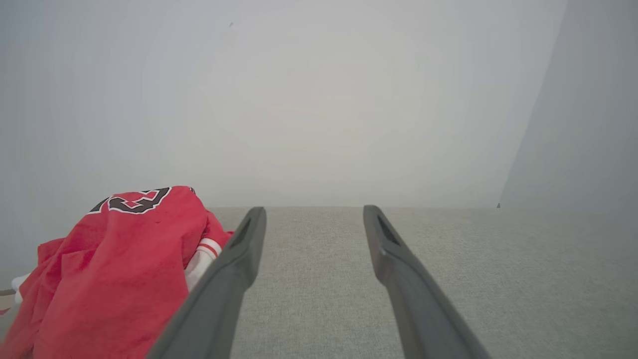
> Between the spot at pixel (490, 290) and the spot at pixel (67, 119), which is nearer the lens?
spot at pixel (490, 290)
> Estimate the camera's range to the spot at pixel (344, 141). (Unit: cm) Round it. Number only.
61
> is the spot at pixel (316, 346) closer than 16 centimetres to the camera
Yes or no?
no
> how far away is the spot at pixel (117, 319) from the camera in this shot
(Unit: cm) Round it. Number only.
19
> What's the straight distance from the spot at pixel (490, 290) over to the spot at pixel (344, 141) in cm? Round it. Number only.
42
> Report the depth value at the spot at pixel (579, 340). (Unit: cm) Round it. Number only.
21
